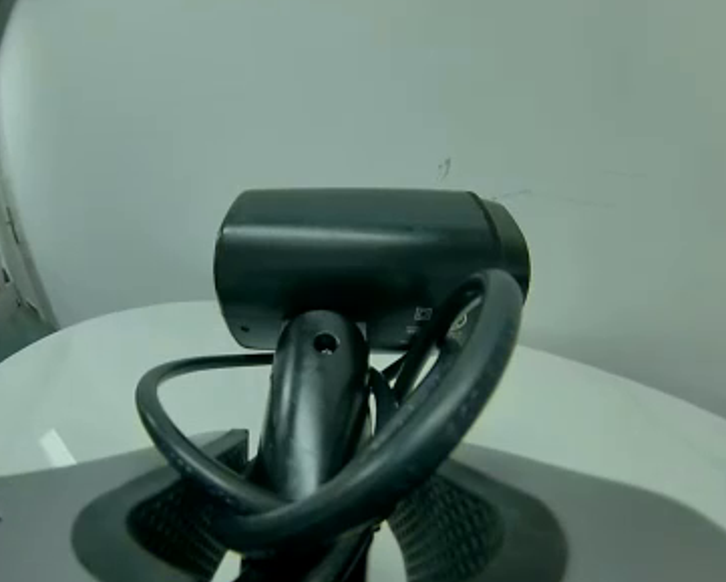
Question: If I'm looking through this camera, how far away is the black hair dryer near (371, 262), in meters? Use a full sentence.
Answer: The camera sees the black hair dryer near (371, 262) at a depth of 0.103 m.

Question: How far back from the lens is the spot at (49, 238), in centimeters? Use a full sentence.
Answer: The camera is separated from the spot at (49, 238) by 104.4 cm.

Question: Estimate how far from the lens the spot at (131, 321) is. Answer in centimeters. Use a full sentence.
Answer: The spot at (131, 321) has a depth from the camera of 46.6 cm.

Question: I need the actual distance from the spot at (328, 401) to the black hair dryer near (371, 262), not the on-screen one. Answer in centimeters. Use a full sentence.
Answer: Going straight from the spot at (328, 401) to the black hair dryer near (371, 262) covers 4.7 cm.

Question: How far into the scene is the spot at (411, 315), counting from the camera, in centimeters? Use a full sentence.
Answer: The spot at (411, 315) is at a depth of 10.8 cm.

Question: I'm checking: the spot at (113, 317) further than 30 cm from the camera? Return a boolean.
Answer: true

